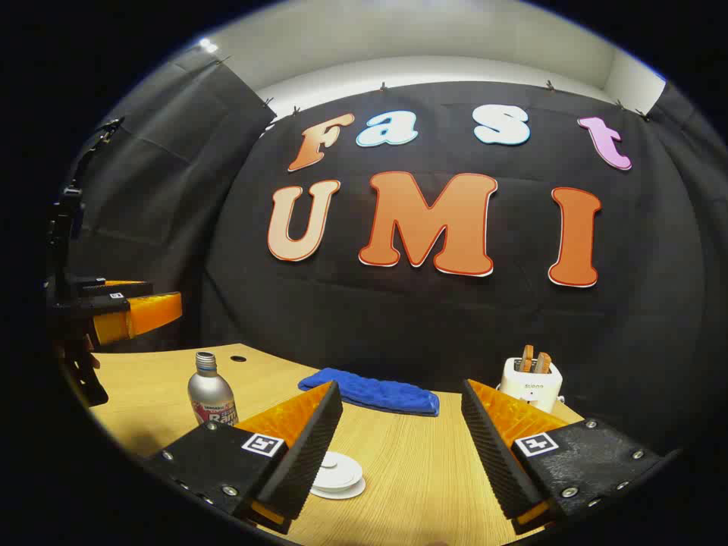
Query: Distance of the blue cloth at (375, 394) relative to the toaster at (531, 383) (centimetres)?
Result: 38.2
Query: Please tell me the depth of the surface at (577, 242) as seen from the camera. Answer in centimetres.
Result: 42.4
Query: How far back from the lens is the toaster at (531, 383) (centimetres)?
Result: 30.9
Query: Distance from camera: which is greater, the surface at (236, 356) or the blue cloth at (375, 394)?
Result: surface at (236, 356)
